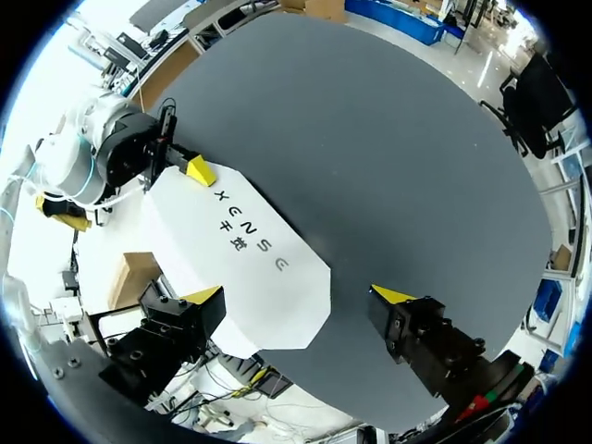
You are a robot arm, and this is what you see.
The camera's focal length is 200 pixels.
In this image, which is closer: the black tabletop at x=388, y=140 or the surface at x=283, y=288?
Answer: the surface at x=283, y=288
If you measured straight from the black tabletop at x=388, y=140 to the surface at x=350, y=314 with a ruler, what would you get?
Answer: approx. 28.2 centimeters
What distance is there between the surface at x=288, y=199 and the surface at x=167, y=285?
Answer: approx. 100.6 centimeters
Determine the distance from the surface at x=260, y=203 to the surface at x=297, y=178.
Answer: approx. 8.1 centimeters
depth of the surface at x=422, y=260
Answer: approx. 24.7 centimeters
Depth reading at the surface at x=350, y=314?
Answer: approx. 26.2 centimeters
